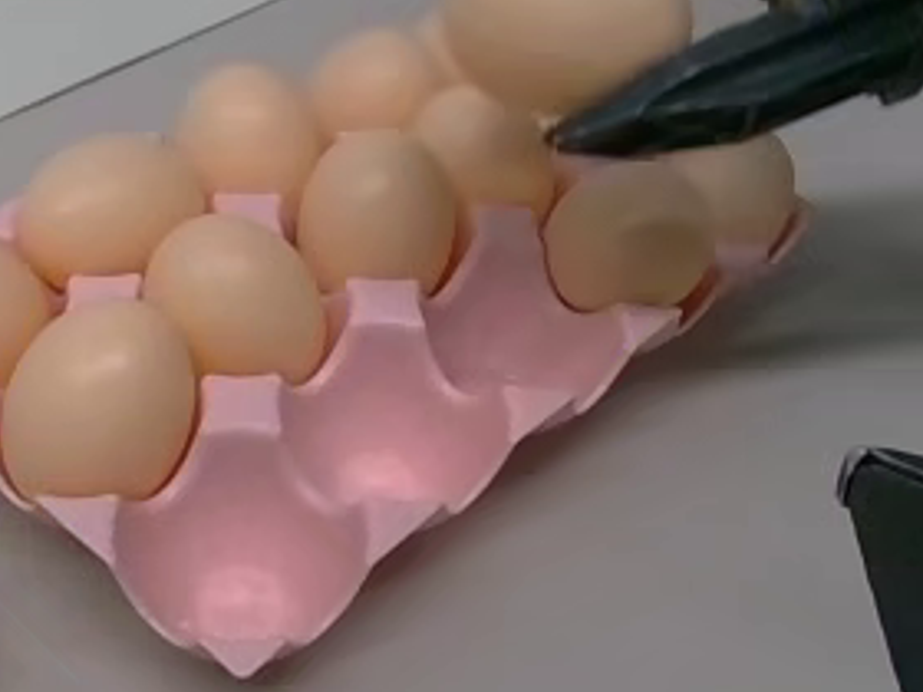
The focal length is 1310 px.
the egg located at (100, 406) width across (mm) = 38
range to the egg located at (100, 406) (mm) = 256
